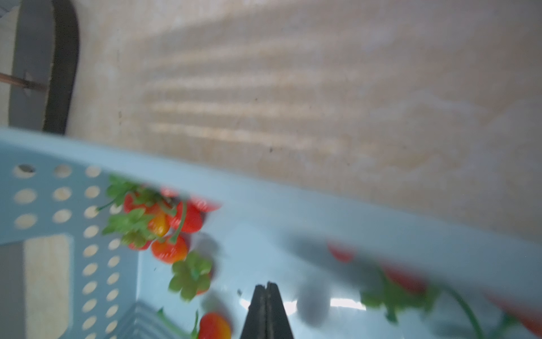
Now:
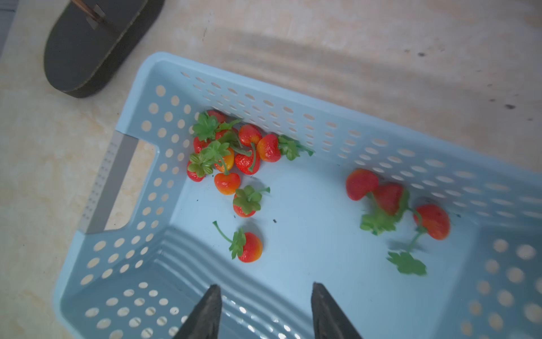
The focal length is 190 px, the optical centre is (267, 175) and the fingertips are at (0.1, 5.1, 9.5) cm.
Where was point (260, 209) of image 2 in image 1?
[217, 278]
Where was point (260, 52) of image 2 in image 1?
[175, 54]
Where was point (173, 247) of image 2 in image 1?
[147, 326]
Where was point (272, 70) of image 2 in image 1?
[193, 74]
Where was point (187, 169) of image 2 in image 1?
[124, 241]
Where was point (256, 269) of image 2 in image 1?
out of view
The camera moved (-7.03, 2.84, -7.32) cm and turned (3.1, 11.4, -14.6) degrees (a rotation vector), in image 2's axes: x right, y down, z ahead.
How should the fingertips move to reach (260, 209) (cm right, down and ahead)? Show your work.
Same point in image 1: (217, 278)
Lens distortion: small
Corrected for the turn = (217, 278) rotated by (-3.1, -11.4, 14.6) degrees = (142, 279)
Shift in x = 142 - 260 = -118 px
Pixels from centre = 142 - 267 = -125 px
Depth = (focal length * move right - pixels from centre * move ahead) / shift = (190 * (-7.03) - (-125) * (-7.32)) / (-118) = (-1335.7 - 915) / (-118) = -2250.7 / (-118) = 19.1 cm
Right of the camera: about -0.7 cm
Down from the camera: about 3.1 cm
Offset = (right, down, depth) - fingertips = (-0.7, 3.1, 19.1) - (0.1, 5.1, 9.5) = (-0.8, -2.0, 9.6) cm
Is that point where the fingertips would close? no
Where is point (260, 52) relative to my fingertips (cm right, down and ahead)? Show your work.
Same point in image 1: (175, 54)
Lens distortion: small
Corrected for the turn = (175, 54) rotated by (-3.1, -11.4, 14.6) degrees = (165, 31)
Shift in x = 165 - 260 = -95 px
Pixels from centre = 165 - 267 = -102 px
Depth = (focal length * move right - pixels from centre * move ahead) / shift = (190 * (-7.03) - (-102) * (-7.32)) / (-95) = (-1335.7 - 746.64) / (-95) = -2082.34 / (-95) = 21.9 cm
Right of the camera: about -0.8 cm
Down from the camera: about -13.3 cm
Offset = (right, down, depth) - fingertips = (-0.8, -13.3, 21.9) - (0.1, 5.1, 9.5) = (-0.9, -18.4, 12.4) cm
Is that point where the fingertips would close? no
